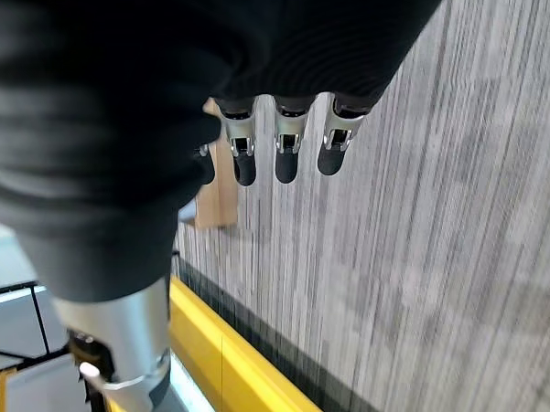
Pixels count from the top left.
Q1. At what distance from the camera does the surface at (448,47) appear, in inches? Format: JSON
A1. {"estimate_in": 20.2}

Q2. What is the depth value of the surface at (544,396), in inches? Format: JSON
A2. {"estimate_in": 19.2}

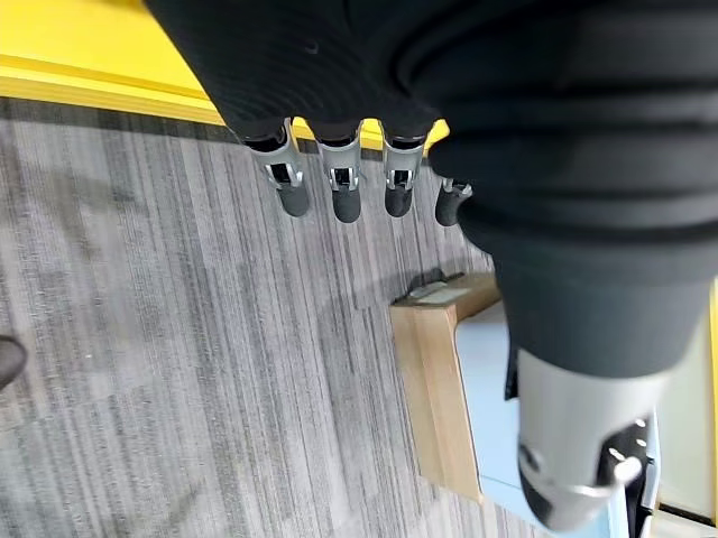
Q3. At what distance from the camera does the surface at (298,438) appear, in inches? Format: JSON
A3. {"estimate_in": 25.3}

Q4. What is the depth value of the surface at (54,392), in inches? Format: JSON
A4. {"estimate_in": 17.1}

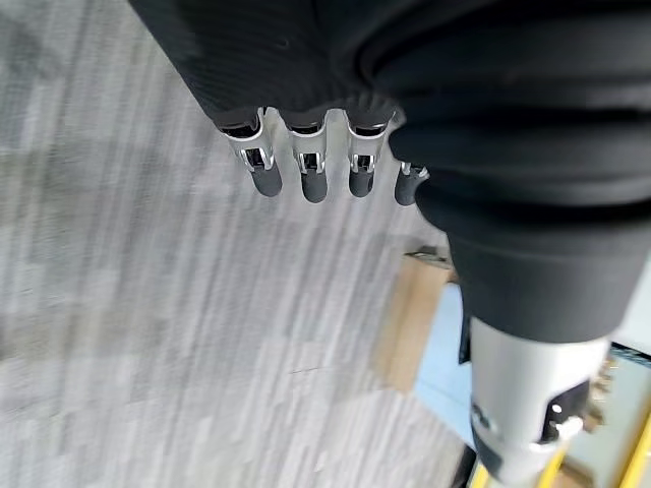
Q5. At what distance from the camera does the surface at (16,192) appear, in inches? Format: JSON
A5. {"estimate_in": 16.9}

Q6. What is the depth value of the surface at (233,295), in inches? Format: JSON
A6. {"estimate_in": 27.0}

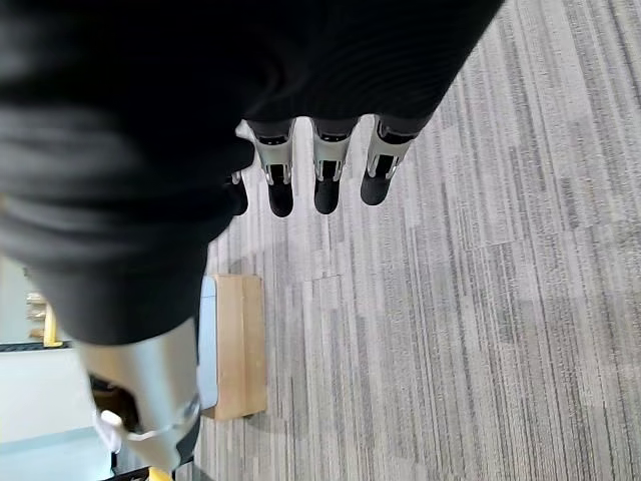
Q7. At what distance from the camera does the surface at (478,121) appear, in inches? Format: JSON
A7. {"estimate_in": 23.2}

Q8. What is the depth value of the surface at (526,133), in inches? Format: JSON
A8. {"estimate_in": 21.1}

